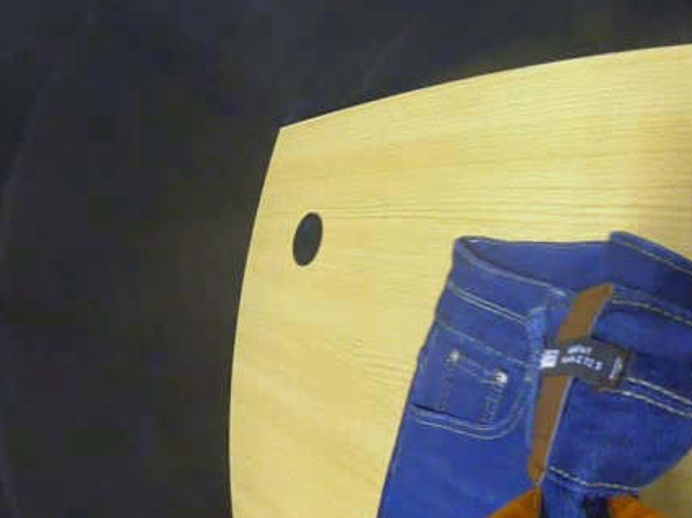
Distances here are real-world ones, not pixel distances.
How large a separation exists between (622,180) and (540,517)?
0.712 ft

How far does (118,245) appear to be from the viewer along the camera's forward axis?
54.2cm

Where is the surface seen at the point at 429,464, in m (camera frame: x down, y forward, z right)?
(0.153, 0.319, 0.046)

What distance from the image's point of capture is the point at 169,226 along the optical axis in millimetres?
572

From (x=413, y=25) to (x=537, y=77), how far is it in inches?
13.59

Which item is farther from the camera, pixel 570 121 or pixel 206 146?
pixel 206 146

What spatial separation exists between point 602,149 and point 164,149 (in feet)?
1.524

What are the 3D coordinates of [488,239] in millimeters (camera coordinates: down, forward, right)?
(-14, 323, 90)

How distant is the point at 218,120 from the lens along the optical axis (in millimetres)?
591

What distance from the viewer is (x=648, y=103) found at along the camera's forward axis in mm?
249

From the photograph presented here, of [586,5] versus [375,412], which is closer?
[375,412]

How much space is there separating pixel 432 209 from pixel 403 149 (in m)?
0.081

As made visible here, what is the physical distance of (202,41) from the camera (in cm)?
54.3

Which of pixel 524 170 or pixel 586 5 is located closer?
pixel 524 170

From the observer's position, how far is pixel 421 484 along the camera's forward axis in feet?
1.061

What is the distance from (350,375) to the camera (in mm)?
422

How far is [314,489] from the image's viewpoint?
0.448 m

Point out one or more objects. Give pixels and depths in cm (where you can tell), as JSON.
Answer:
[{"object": "small dark label", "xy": [584, 361]}, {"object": "jeans", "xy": [470, 440], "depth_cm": 29.3}]
